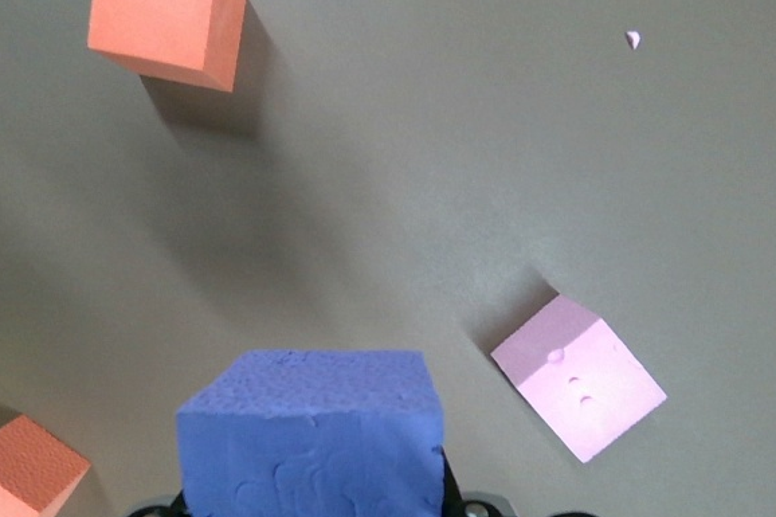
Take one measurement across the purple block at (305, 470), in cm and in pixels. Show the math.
True size ~ 5.9 cm
Edge pixels: (181, 470), (442, 470)
Apparent size = 442 - 181 = 261 px
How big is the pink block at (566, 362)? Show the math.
True size ~ 8.3 cm
Edge pixels: (530, 318), (625, 432)
Apparent size = sqrt((625 - 530)**2 + (432 - 318)**2) = 148 px
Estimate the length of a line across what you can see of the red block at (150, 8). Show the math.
True size ~ 7.9 cm
Edge pixels: (93, 0), (241, 22)
Apparent size = sqrt((241 - 93)**2 + (22 - 0)**2) = 150 px
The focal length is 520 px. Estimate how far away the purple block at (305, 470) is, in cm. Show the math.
Distance from the camera = focal length * true size / apparent size = 520 * 5.9 / 261 = 11.8 cm
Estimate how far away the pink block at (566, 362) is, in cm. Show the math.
Distance from the camera = focal length * true size / apparent size = 520 * 8.3 / 148 = 29.2 cm
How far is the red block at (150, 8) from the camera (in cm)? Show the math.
Distance from the camera = focal length * true size / apparent size = 520 * 7.9 / 150 = 27.4 cm
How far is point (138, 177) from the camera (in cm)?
33.2
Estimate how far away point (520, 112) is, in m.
0.319
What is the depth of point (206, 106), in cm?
32.5
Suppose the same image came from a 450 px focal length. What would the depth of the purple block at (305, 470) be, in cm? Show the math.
Distance from the camera = focal length * true size / apparent size = 450 * 5.9 / 261 = 10.2 cm
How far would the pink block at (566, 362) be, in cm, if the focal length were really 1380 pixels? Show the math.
Distance from the camera = focal length * true size / apparent size = 1380 * 8.3 / 148 = 77.4 cm
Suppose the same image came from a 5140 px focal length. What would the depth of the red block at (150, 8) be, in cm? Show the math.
Distance from the camera = focal length * true size / apparent size = 5140 * 7.9 / 150 = 270.7 cm
